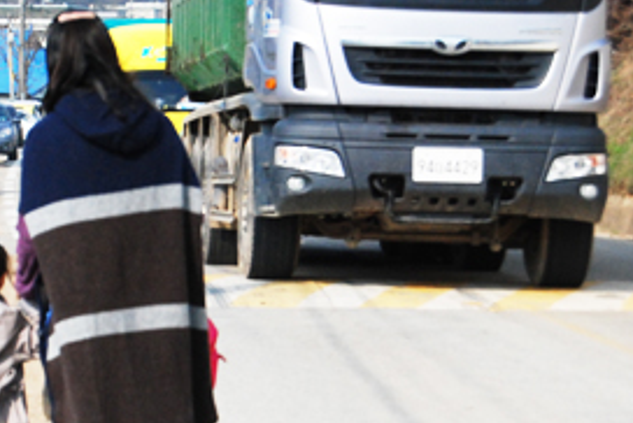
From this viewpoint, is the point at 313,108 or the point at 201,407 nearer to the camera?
the point at 201,407

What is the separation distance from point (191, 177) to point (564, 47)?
7.93 m

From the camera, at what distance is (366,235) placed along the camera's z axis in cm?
1348

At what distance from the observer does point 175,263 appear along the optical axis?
15.5 feet

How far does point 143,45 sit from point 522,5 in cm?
1072

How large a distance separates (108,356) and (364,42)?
302 inches

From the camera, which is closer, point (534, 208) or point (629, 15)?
point (534, 208)

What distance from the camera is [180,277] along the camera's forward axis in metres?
4.74

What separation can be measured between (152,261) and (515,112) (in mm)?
8129

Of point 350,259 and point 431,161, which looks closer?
point 431,161

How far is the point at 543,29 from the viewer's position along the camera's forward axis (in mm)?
12248

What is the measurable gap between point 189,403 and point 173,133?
807 millimetres

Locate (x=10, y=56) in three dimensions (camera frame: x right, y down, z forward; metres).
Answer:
(-14.22, -7.21, 74.43)

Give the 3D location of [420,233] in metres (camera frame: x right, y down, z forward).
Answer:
(0.84, 0.18, 13.20)

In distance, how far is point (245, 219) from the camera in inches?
525

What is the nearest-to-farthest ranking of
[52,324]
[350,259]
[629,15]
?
[52,324], [350,259], [629,15]

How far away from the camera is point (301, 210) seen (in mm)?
12322

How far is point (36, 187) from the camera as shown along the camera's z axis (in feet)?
15.1

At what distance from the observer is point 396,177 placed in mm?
12347

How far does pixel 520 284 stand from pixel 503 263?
227 cm

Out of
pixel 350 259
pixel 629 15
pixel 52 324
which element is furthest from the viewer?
pixel 629 15

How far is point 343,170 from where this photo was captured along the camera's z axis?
12.2 metres

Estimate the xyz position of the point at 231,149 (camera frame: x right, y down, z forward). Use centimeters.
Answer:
(-75, -54, 1418)
